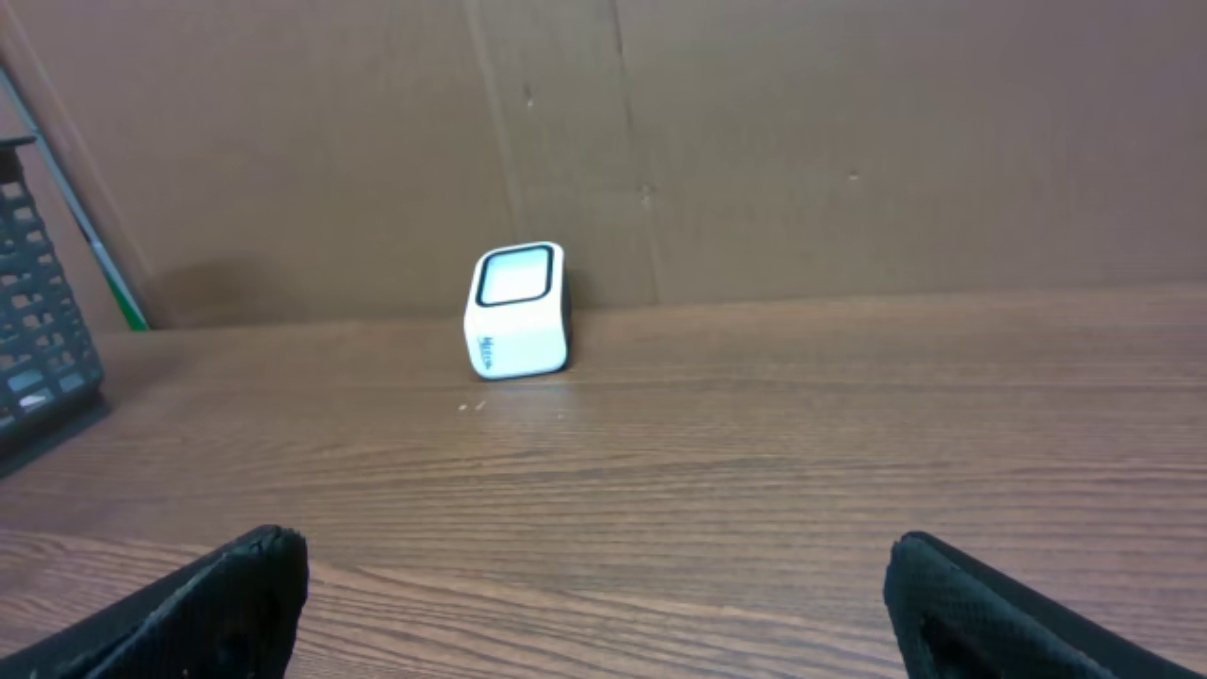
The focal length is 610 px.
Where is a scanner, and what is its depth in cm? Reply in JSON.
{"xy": [517, 310], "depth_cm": 54.4}
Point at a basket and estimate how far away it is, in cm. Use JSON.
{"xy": [38, 323], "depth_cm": 57.8}
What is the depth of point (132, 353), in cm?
82.6
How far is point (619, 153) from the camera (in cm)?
59.4
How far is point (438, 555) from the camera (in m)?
0.368
